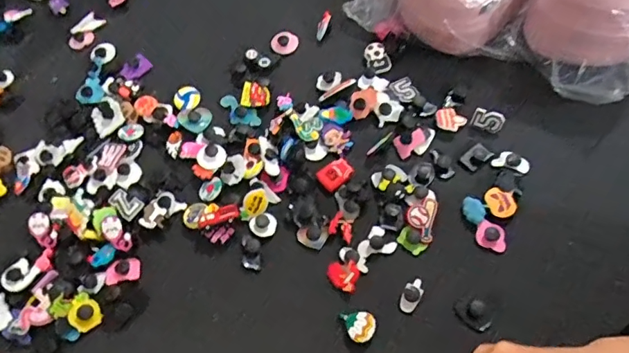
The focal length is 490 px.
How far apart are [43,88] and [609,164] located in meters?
0.532

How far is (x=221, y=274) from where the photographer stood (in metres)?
0.382

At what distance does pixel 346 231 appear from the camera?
0.388 meters

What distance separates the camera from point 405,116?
1.423 ft

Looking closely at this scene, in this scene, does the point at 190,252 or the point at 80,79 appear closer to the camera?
the point at 190,252

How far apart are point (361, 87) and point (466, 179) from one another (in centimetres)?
12.9

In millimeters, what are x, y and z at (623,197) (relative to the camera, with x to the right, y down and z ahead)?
(260, 18, 412)

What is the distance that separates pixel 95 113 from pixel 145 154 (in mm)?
70

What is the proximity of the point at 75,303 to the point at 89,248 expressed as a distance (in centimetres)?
4.5

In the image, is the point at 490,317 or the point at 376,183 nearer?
the point at 490,317

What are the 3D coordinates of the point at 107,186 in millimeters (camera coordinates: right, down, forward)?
(-178, 9, 420)

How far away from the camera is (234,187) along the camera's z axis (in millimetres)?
414

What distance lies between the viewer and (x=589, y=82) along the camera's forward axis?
407mm

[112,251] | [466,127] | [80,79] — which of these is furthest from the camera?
[80,79]

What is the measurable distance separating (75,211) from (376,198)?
247mm

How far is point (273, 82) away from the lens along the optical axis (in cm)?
46.5

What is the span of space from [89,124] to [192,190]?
0.124 metres

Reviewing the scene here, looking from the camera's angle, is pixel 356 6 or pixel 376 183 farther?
pixel 356 6

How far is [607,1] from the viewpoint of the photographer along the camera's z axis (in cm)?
39.7

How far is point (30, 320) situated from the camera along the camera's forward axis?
36.5cm

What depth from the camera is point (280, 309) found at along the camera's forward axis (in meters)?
0.373

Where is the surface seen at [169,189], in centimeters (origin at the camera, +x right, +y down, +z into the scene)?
(-12.5, 1.2, 41.9)

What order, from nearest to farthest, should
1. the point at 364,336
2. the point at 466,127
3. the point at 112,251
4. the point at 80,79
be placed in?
the point at 364,336, the point at 112,251, the point at 466,127, the point at 80,79
